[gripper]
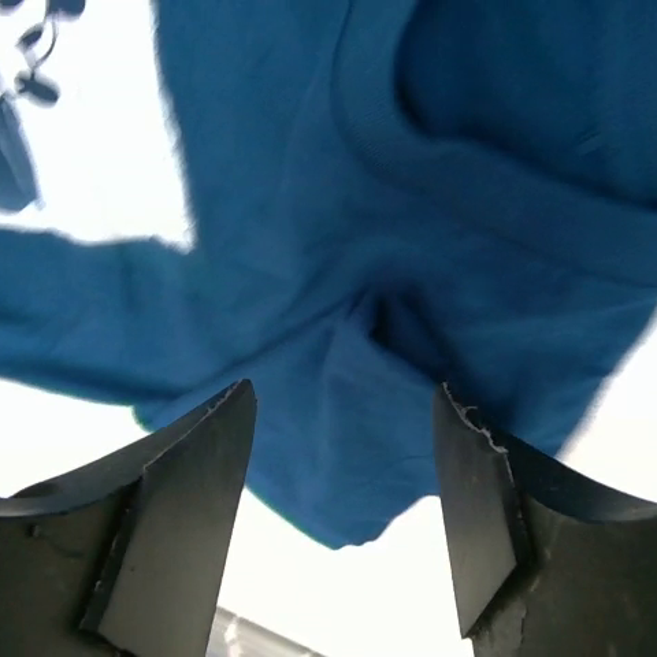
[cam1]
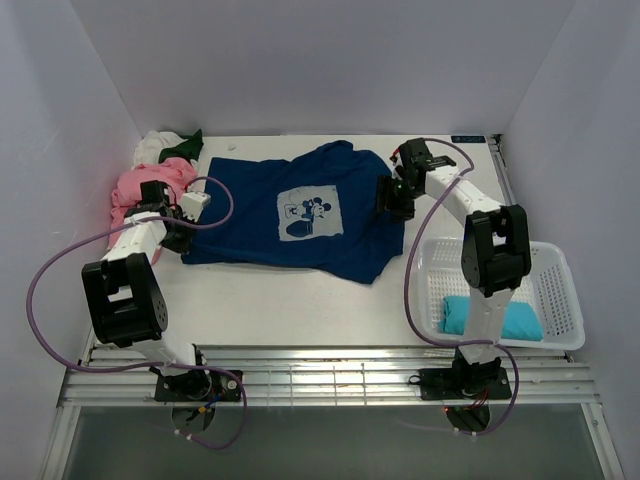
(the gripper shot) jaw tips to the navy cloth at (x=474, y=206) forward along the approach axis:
5.1 cm
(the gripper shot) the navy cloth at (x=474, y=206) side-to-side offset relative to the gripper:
3.9 cm right
